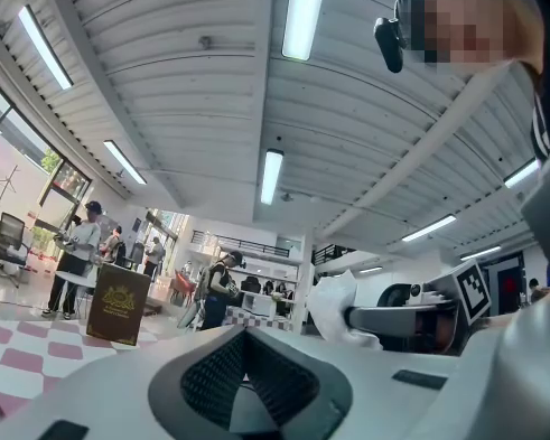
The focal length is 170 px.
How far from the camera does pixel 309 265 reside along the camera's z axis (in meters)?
4.027

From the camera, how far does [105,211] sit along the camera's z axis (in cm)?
303.3

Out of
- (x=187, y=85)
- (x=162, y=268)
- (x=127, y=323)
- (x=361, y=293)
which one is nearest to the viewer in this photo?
(x=127, y=323)

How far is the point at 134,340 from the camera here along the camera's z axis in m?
0.321

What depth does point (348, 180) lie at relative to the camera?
107.50 inches

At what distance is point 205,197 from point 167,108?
224.3cm

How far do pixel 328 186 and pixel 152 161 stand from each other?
328.7cm

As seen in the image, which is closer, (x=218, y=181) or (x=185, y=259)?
(x=218, y=181)

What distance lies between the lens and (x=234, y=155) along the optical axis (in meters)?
2.540

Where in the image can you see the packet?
[335,302]

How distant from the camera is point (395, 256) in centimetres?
451.5

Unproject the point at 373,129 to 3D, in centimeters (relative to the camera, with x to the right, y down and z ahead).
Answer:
(119.6, -109.1, 183.3)

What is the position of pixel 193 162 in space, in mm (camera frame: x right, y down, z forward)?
(-1440, -1066, 2775)

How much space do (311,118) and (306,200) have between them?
5.762ft

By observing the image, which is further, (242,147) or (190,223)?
(190,223)

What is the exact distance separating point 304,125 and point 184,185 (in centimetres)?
278.1

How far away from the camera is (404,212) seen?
309.9cm

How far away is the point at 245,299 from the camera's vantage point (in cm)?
231.0
